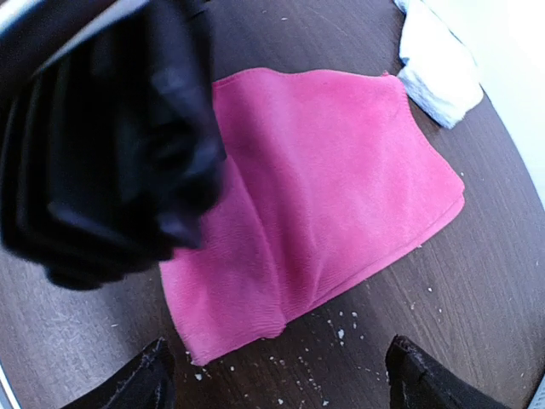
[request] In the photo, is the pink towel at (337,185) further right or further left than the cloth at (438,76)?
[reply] Left
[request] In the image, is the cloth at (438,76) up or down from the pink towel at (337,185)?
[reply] Up
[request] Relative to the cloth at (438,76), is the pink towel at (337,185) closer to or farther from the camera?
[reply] Closer
